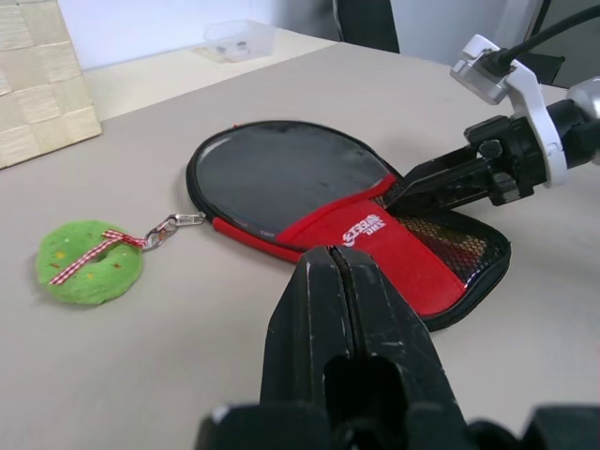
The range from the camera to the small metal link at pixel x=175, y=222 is 263 mm.
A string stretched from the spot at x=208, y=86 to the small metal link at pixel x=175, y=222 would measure 299 mm.
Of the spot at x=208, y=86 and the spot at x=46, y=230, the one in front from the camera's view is the spot at x=46, y=230.
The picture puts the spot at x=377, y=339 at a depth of 62 mm.
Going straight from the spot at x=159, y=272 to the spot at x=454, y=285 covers 178 mm.
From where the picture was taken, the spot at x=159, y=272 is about 229 mm away.
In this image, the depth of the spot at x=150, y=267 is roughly 231 mm.
